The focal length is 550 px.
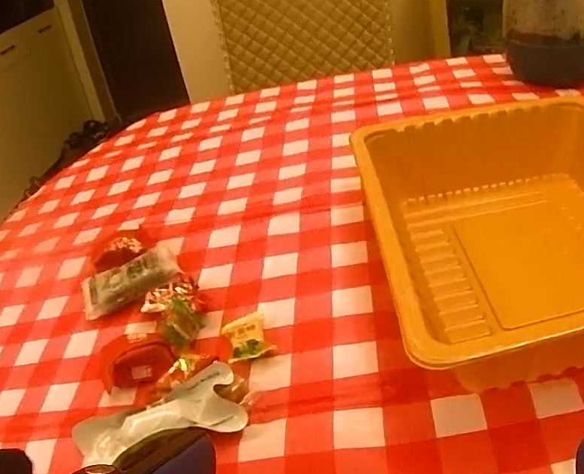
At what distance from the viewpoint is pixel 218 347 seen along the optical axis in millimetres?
375

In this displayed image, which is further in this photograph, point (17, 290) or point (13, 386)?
point (17, 290)

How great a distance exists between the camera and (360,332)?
353 millimetres

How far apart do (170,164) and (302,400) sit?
16.79 inches

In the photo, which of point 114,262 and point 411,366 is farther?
point 114,262

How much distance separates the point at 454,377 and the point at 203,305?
188 millimetres

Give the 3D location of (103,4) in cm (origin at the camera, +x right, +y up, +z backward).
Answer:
(-117.3, 140.1, -304.7)

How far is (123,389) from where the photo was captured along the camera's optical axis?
0.363 meters

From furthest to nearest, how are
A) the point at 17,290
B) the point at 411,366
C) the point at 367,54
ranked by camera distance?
the point at 367,54 → the point at 17,290 → the point at 411,366

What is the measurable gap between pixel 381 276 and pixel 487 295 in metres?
0.078

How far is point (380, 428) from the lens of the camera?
286mm

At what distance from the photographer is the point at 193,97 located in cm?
167.3

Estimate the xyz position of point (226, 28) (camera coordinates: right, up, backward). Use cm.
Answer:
(-17.4, 51.1, -130.3)

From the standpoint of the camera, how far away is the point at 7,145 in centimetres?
248.3

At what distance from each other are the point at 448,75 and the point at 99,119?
299.5 cm

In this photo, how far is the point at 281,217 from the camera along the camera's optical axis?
0.494m

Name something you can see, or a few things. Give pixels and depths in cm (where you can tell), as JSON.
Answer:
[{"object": "dark glass jar", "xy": [550, 21]}, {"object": "orange tray", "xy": [555, 241], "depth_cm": 38.0}]

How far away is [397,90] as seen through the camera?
70.5 cm
